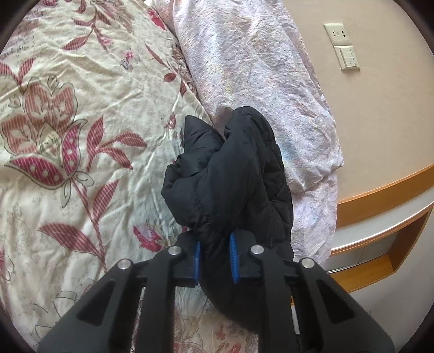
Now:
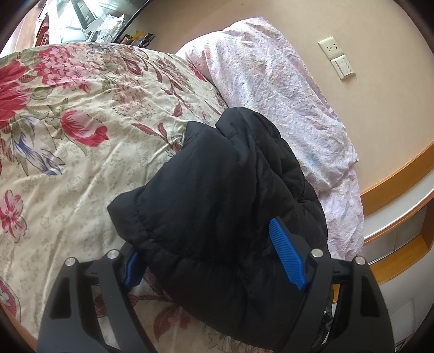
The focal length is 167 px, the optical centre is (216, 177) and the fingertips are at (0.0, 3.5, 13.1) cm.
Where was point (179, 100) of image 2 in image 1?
[93, 32]
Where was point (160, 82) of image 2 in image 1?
[77, 13]
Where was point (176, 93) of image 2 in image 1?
[96, 25]
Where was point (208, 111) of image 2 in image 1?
[141, 54]
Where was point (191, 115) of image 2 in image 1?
[101, 52]
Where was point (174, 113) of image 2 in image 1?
[65, 46]
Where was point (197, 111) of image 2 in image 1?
[119, 49]
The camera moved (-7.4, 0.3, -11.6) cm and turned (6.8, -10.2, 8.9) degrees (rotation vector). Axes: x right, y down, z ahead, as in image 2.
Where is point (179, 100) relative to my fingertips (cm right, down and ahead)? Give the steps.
Same point in image 1: (93, 32)
Lens distortion: too large to triangulate
Depth by eye ≈ 23.7 cm
Right of the camera ≈ -5.8 cm
Down from the camera ≈ -12.2 cm
Offset = (right, down, depth) − fingertips = (-5.8, -12.2, 23.7) − (0.0, 3.5, 13.1) = (-5.8, -15.7, 10.6) cm
Is that point where the fingertips would close? no
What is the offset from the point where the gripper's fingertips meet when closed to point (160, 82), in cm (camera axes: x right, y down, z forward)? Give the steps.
Same point in image 1: (77, 13)
Lens distortion: too large to triangulate
Depth by eye ≈ 21.5 cm
Right of the camera ≈ -8.5 cm
Down from the camera ≈ -14.5 cm
Offset = (right, down, depth) − fingertips = (-8.5, -14.5, 21.5) − (0.0, 3.5, 13.1) = (-8.5, -18.0, 8.4) cm
Is that point where the fingertips would close? no
